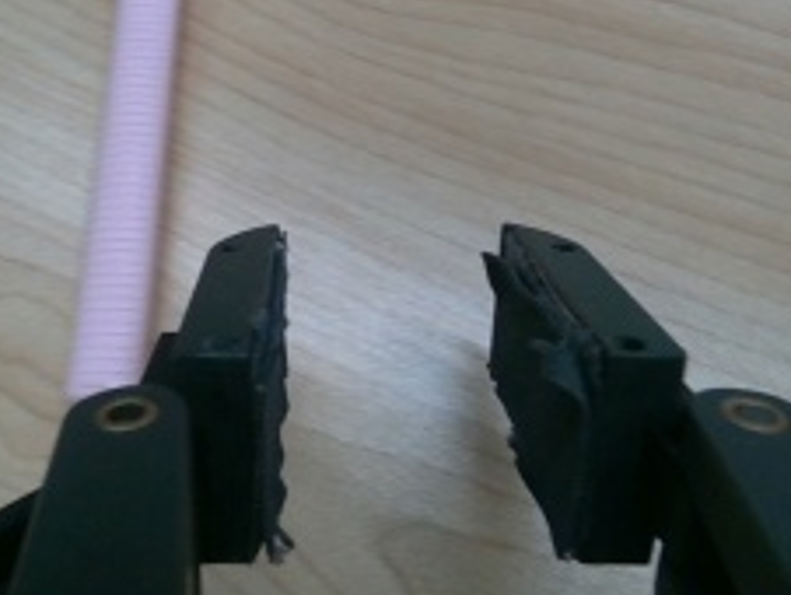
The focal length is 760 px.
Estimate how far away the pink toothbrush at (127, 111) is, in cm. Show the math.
Actual size ≈ 1.2 cm
Endpoints: (106, 109), (168, 117)
Size in pixels = √((168 − 106)² + (117 − 109)²) = 63 px
Distance = focal length × actual size ÷ size in pixels = 760 × 1.2 ÷ 63 = 14.5 cm
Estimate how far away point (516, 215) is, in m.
0.137
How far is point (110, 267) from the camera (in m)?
0.133
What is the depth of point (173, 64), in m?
0.156
